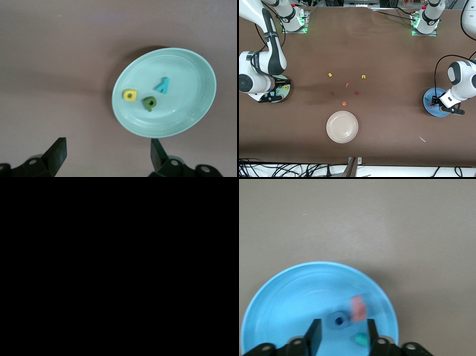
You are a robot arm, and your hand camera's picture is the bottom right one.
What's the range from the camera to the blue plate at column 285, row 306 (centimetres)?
21.9 cm
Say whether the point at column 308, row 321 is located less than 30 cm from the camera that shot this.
Yes
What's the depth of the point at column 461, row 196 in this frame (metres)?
0.238 m
